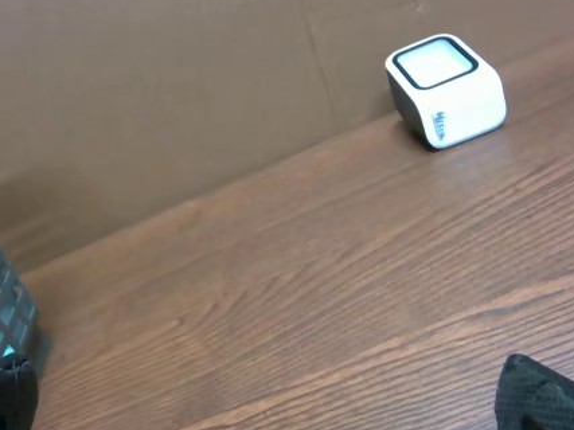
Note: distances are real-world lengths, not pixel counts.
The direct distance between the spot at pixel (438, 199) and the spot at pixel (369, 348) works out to 7 inches.
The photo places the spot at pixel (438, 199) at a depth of 17 inches.
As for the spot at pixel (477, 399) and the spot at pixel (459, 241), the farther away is the spot at pixel (459, 241).
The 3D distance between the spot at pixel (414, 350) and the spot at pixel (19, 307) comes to 14 inches.
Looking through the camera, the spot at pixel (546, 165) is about 16 inches away.
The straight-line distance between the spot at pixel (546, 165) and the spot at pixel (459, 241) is 5 inches.
